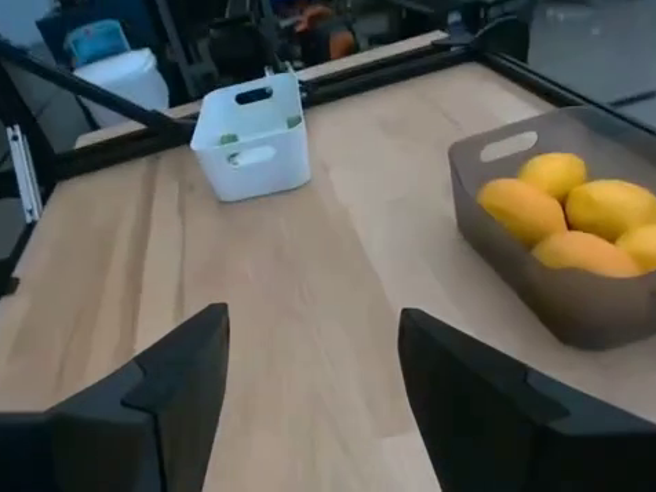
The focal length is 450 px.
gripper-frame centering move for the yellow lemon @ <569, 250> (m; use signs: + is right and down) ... [+0.195, +0.055]
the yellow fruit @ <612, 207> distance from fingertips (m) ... 0.347
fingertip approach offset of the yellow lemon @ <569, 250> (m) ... 0.194
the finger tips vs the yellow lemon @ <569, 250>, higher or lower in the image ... lower
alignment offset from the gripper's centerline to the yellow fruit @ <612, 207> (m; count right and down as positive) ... [+0.251, +0.036]
